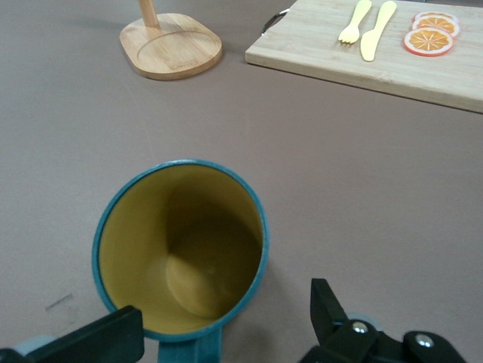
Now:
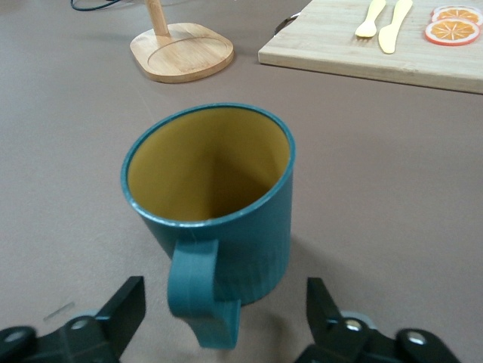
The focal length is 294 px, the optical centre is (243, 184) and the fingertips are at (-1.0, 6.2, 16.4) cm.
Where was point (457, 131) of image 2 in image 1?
[422, 142]
